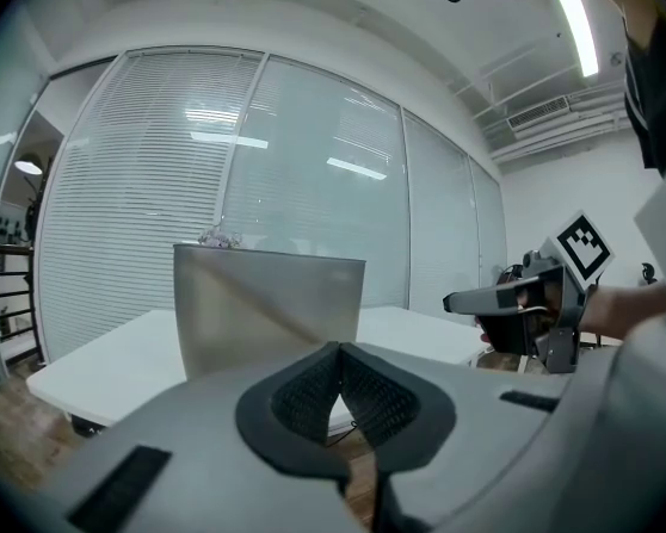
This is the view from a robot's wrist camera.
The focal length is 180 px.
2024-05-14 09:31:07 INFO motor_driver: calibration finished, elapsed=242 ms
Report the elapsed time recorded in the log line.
242 ms
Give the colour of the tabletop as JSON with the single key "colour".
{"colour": "white"}
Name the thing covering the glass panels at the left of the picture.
Window blinds
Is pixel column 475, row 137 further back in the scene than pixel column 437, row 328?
Yes
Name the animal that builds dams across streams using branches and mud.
The beaver
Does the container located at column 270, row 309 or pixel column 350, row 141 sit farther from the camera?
Pixel column 350, row 141
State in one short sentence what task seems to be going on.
Someone seems to be using hand-held grippers to handle things at a table.
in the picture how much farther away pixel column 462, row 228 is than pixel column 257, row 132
680 mm
